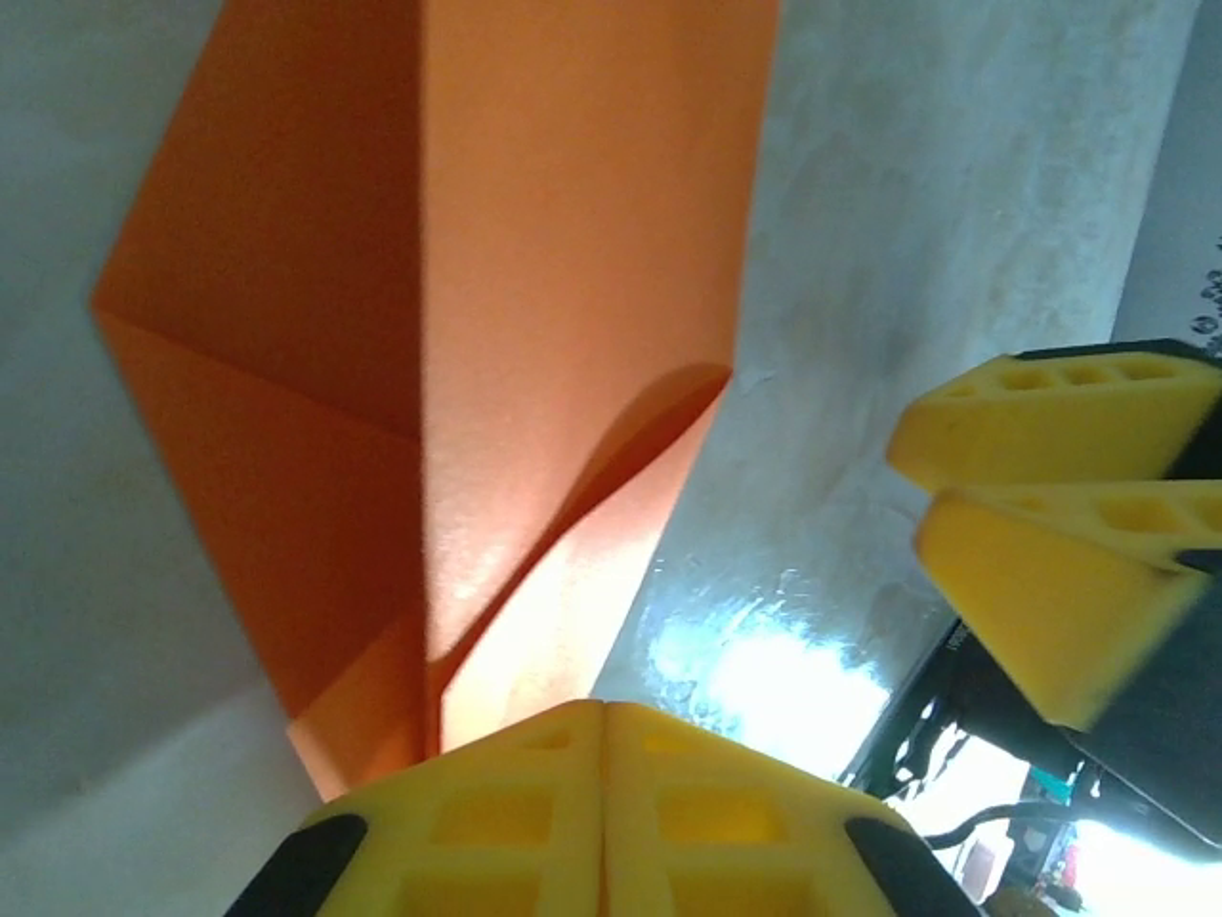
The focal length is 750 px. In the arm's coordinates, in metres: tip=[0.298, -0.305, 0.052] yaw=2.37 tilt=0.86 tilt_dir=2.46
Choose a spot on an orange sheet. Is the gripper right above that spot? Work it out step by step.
Orange sheet: pixel (417, 297)
Going straight down, the gripper lands at: (451, 644)
Gap right in the image: about -0.001 m
Gap up in the image: about 0.052 m
Image right, in the arm's axes = (cos(yaw), sin(yaw)) = (cos(2.37), sin(2.37)) = (-0.717, 0.697)
Image up, in the arm's axes = (-sin(yaw), cos(yaw)) = (-0.697, -0.717)
Move = gap right * image right + gap up * image up = -0.001 * (-0.717, 0.697) + 0.052 * (-0.697, -0.717) = (-0.036, -0.038) m
Target = tip + move = (0.298, -0.305) + (-0.036, -0.038) = (0.262, -0.343) m
Length of the move = sqrt((-0.036)^2 + (-0.038)^2) = 0.052 m
Lined up (within 0.02 m)? 0.052 >= 0.02, so no
